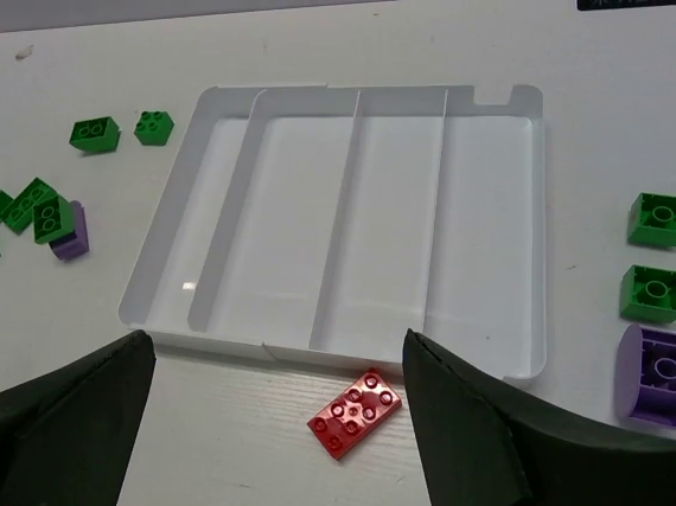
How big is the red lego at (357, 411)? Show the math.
True span ≈ 6.3 cm
Edges: (321, 442), (388, 385)
Apparent span = √((388 - 321)² + (442 - 385)²) = 88 px
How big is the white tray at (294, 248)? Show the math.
True span ≈ 34.0 cm
Edges: (148, 233), (543, 233)
Apparent span = 543 - 148 = 395 px
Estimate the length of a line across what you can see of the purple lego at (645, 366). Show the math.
True span ≈ 5.7 cm
Edges: (645, 328), (645, 420)
Apparent span = 420 - 328 = 92 px
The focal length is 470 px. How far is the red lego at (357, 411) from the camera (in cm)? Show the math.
Depth = focal length · true span / apparent span = 470 · 6.3 / 88 = 33.6 cm
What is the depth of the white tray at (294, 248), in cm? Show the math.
Depth = focal length · true span / apparent span = 470 · 34.0 / 395 = 40.5 cm
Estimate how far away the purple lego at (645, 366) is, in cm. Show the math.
Depth = focal length · true span / apparent span = 470 · 5.7 / 92 = 29.1 cm
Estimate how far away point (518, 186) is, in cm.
39.7
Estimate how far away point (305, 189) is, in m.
0.445
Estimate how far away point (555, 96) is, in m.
0.429
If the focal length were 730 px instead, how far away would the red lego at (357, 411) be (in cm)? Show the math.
Depth = focal length · true span / apparent span = 730 · 6.3 / 88 = 52.3 cm
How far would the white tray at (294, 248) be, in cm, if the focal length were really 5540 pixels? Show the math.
Depth = focal length · true span / apparent span = 5540 · 34.0 / 395 = 476.9 cm
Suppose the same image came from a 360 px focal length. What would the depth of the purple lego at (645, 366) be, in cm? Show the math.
Depth = focal length · true span / apparent span = 360 · 5.7 / 92 = 22.3 cm
